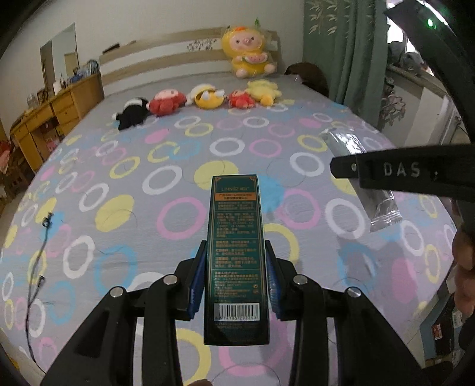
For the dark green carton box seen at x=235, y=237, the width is 1.3 inches.
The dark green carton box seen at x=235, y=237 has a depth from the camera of 4.3 inches.
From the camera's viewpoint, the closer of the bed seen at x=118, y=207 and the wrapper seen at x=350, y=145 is the wrapper.
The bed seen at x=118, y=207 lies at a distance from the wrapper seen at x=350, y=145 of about 17.5 inches.
